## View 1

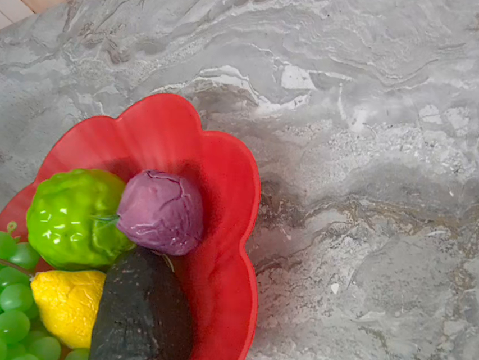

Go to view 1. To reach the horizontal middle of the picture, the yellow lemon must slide right.
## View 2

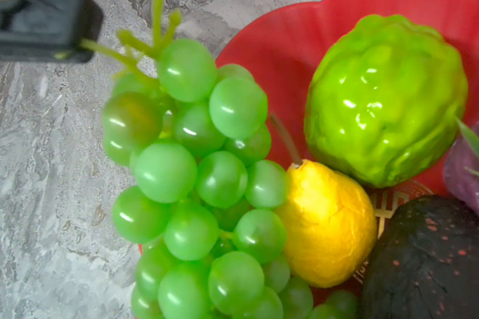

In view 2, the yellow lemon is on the right.
